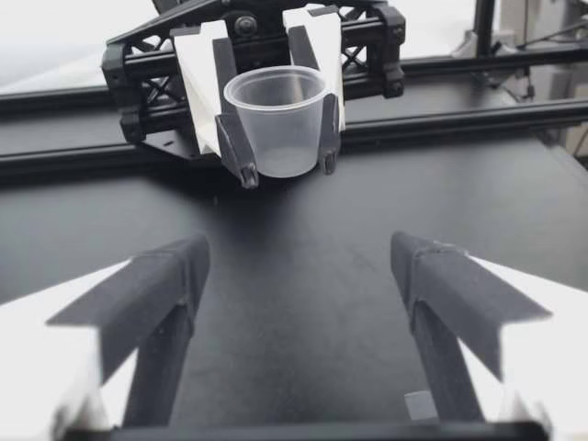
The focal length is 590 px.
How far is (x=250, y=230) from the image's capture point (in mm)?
470

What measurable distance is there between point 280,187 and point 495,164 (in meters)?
0.19

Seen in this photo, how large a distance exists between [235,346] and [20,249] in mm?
215

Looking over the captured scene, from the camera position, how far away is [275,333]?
377 millimetres

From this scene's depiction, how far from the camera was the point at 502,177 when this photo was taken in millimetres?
509

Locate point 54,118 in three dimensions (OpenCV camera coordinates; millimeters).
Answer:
(-296, -114, 673)

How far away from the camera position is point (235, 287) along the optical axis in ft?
1.36

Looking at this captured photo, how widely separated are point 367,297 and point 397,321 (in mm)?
29

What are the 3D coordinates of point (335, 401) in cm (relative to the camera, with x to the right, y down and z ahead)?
(1.3, 10.4, 33.2)

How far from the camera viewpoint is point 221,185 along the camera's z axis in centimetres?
52.7

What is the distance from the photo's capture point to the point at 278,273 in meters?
0.42

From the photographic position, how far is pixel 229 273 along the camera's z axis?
42.7 centimetres

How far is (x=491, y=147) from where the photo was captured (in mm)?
552

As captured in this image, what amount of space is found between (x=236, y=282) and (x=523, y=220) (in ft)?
0.74

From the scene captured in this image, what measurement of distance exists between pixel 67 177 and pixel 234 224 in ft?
0.63

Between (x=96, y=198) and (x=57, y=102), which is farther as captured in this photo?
(x=57, y=102)

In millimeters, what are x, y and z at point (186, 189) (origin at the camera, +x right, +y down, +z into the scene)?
(-113, -25, 525)

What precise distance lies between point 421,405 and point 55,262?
0.29 m

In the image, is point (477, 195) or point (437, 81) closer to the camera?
point (477, 195)

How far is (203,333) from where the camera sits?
0.38 meters

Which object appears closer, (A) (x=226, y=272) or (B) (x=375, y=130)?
(A) (x=226, y=272)
